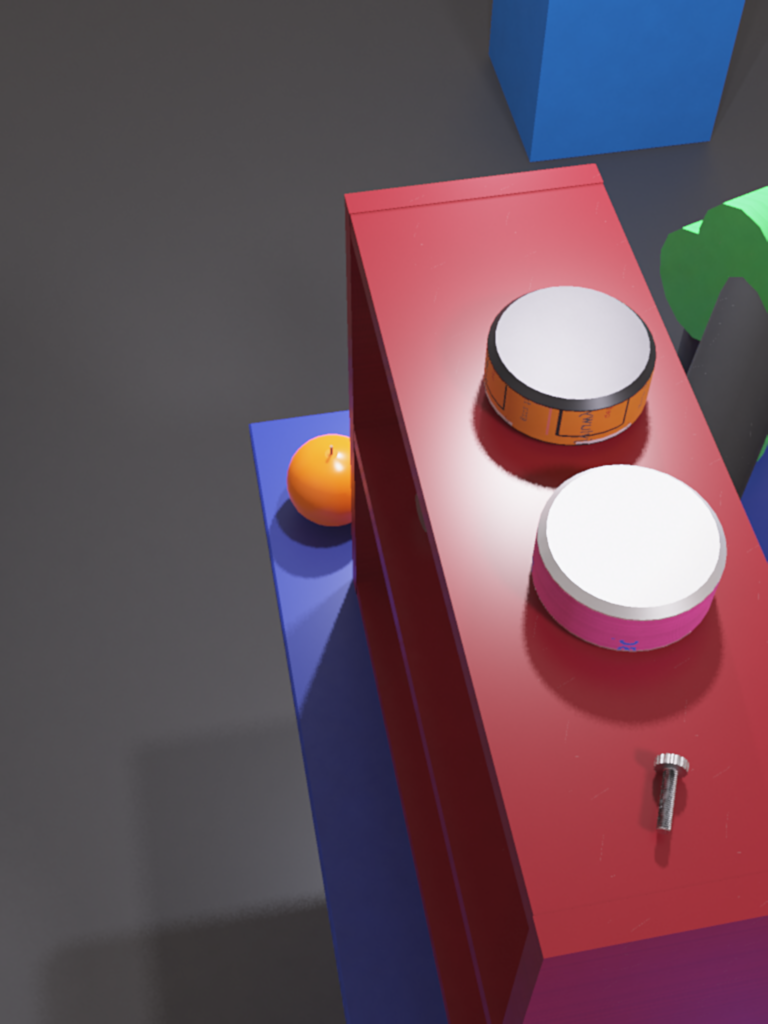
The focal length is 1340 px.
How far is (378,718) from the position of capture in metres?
1.04

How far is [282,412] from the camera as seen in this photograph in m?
2.08

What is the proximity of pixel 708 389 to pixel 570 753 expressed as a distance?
1.581 feet

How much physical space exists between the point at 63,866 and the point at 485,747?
1.20 meters

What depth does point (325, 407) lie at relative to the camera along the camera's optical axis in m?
2.09

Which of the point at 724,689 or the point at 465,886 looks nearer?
the point at 724,689

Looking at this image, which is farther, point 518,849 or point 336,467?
point 336,467

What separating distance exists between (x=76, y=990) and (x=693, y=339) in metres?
1.04

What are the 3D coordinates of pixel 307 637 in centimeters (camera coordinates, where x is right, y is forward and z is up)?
(-6.2, 108.0, -10.1)

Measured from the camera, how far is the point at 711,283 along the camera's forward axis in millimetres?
1017

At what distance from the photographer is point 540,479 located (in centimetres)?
66.1

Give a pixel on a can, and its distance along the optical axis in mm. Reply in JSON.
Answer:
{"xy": [568, 365], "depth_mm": 659}

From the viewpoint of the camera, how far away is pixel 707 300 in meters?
1.03

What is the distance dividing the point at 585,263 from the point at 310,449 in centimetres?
40.6

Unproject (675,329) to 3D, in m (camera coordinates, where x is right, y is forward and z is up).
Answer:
(0.478, 2.192, 0.299)

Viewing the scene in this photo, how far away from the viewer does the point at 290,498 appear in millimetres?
1123

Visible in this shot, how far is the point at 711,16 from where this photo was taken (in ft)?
7.38

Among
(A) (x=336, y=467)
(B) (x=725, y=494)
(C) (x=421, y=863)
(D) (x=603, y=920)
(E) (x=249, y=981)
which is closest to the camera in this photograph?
(D) (x=603, y=920)
